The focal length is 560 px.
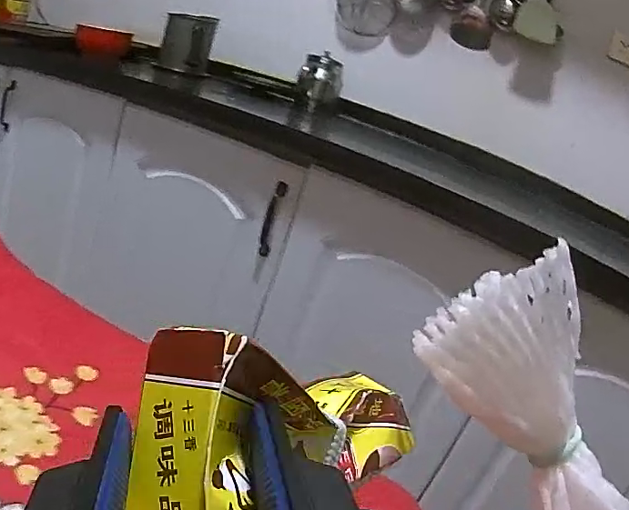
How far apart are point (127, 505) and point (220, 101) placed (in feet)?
2.921

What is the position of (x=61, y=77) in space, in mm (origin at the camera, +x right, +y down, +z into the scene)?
(-507, -380, 1040)

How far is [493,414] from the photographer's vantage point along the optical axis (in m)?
0.172

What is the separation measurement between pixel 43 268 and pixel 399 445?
1172 millimetres

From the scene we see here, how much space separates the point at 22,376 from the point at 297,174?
588 mm

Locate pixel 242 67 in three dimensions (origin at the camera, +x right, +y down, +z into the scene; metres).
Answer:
(-0.179, -0.513, 1.467)

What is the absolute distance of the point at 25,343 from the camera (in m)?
0.396

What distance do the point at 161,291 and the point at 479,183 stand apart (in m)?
0.623

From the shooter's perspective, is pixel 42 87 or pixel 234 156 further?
pixel 42 87

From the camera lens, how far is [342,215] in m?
0.858

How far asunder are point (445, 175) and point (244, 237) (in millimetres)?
352

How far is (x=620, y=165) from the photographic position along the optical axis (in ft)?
3.788

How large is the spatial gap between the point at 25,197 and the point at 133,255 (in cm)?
34.2

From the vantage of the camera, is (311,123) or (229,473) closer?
(229,473)

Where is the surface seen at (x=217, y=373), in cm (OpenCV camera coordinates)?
(-1.8, 2.3, 10.4)

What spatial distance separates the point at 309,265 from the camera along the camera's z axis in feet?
2.935

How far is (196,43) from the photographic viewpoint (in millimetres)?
1269

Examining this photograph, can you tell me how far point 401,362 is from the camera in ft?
2.820

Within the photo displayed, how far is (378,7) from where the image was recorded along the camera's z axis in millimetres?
1292

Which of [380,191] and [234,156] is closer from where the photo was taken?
[380,191]

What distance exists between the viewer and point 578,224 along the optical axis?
0.975 metres

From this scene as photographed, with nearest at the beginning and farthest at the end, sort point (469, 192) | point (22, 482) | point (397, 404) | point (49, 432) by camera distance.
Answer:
point (397, 404) < point (22, 482) < point (49, 432) < point (469, 192)

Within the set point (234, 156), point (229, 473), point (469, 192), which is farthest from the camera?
point (234, 156)
